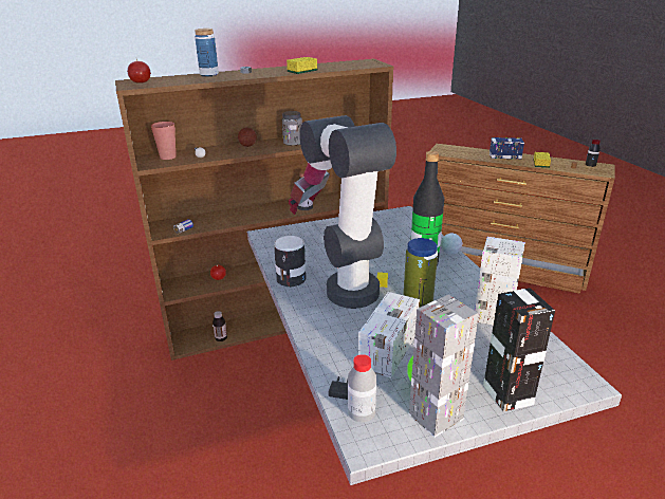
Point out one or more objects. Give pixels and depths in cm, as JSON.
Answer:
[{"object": "ball", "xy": [451, 243], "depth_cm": 142.6}, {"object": "bottle", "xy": [428, 204], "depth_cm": 130.5}, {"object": "plug", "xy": [338, 389], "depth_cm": 99.6}, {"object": "box", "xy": [517, 348], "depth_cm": 89.3}]

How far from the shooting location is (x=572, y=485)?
1587mm

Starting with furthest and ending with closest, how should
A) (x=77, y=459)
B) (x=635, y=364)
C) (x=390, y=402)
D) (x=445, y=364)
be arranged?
(x=635, y=364)
(x=77, y=459)
(x=390, y=402)
(x=445, y=364)

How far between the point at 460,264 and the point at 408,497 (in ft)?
2.308

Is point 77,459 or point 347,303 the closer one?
point 347,303

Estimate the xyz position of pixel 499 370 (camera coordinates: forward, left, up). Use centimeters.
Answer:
(95.4, -29.6, -21.4)

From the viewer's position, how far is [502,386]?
0.951 m

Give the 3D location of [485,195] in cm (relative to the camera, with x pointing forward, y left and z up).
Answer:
(246.7, -70.3, 24.9)

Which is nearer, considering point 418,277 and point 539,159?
point 418,277

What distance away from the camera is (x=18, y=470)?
165.5cm

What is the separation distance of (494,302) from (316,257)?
50.1 cm

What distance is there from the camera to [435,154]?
4.163ft

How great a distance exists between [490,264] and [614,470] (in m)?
0.972

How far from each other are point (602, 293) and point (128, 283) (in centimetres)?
221.9

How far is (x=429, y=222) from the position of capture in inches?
52.28

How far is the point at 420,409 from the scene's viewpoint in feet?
3.034

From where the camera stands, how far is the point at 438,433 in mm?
916

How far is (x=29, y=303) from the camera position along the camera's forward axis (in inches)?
96.42
